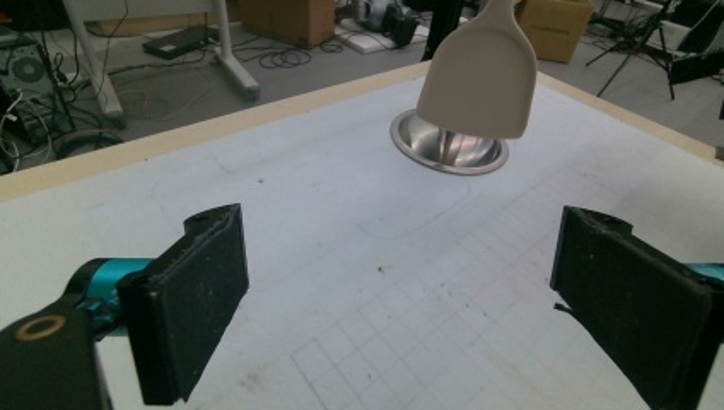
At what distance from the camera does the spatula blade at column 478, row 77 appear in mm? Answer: about 330 millimeters
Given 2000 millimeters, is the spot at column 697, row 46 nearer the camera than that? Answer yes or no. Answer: no
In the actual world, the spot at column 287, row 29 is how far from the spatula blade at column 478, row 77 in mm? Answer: about 2195 millimeters
